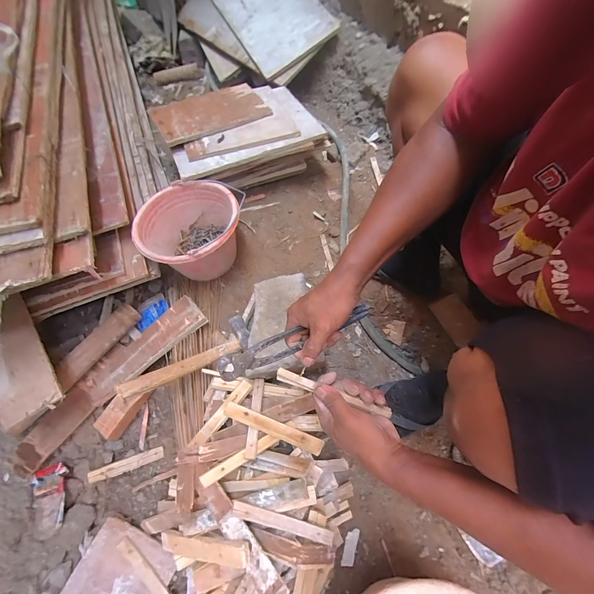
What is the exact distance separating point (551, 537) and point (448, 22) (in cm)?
108.5

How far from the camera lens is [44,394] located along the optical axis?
1.851ft

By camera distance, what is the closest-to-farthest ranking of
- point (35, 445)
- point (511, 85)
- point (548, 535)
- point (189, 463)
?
point (548, 535) → point (511, 85) → point (189, 463) → point (35, 445)

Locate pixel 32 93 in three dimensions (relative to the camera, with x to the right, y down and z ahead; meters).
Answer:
(-0.590, -0.454, 0.644)

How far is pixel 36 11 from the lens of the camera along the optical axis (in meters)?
0.753

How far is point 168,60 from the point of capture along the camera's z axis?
1517 millimetres

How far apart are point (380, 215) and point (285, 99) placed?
2.573 feet

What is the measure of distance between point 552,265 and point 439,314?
1.644 feet

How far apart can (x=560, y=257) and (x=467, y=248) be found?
0.148 metres

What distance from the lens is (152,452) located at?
62.0 centimetres

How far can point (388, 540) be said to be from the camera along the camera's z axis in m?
0.513

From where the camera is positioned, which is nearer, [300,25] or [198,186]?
[198,186]

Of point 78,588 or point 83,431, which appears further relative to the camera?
point 83,431

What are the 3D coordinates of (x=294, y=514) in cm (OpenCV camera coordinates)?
(-0.4, 35.0, 46.4)

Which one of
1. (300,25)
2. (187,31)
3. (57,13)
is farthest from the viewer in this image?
(187,31)

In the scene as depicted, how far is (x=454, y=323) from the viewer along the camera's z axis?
2.324 ft

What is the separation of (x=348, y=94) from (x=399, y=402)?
1.116m

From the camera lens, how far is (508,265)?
30.4 cm

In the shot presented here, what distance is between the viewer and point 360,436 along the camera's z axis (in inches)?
13.10

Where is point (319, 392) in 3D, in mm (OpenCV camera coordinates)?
(29, 123, 372)

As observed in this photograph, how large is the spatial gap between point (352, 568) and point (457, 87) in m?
0.726

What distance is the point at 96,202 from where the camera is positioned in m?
0.681

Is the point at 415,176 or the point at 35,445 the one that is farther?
the point at 35,445
